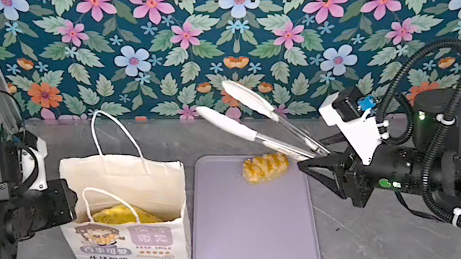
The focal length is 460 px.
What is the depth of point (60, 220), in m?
0.672
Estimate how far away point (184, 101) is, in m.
1.225
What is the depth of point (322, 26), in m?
1.052
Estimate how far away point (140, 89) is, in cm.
118.7
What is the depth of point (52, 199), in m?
0.672
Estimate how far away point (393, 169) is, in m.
0.556
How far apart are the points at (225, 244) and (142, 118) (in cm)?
45.8
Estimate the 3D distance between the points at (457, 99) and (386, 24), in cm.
65.9
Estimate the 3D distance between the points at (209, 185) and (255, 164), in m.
0.120
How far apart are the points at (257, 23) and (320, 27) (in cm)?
14.5
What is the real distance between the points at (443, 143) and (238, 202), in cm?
60.6
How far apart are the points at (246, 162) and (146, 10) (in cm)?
41.2
